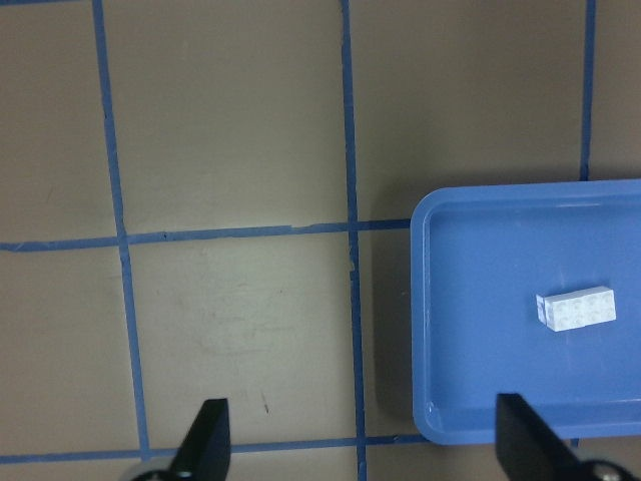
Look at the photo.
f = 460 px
Question: Does pixel <410, 26> lie beyond 0.19 metres of the camera?
Answer: Yes

Question: Give me the depth of pixel <18, 177>.
Answer: 0.474 metres

Question: Between pixel <227, 134> and pixel <362, 342>, what's the distance?
Answer: 0.258 metres

Question: Is pixel <232, 47> farther from the camera than pixel <215, 414>?
Answer: Yes

Question: How far into the scene is pixel <370, 50>, counting from the camera?
Answer: 0.459 metres

Question: What distance is pixel <362, 342> from the camera at?
Answer: 0.500 metres

Question: Depth estimate for pixel <227, 134>, please.
Answer: 0.469 metres

